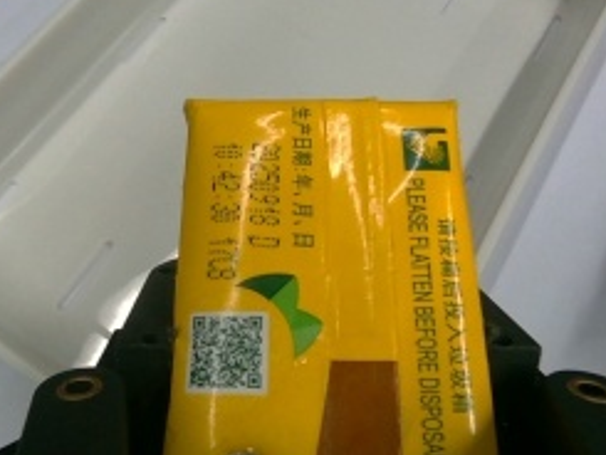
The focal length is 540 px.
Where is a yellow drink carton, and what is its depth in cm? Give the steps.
Position in the image: (325, 327)
Opposite edges: (176, 330), (483, 330)
Apparent size = 483 − 176 = 307 px
Physical size ≈ 4.5 cm
Distance from the camera = focal length × physical size ÷ apparent size = 540 × 4.5 ÷ 307 = 7.9 cm
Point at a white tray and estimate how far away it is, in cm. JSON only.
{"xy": [102, 154], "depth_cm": 24.8}
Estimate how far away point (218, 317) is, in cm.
7.8
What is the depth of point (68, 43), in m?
0.241
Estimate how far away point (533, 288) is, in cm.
23.0
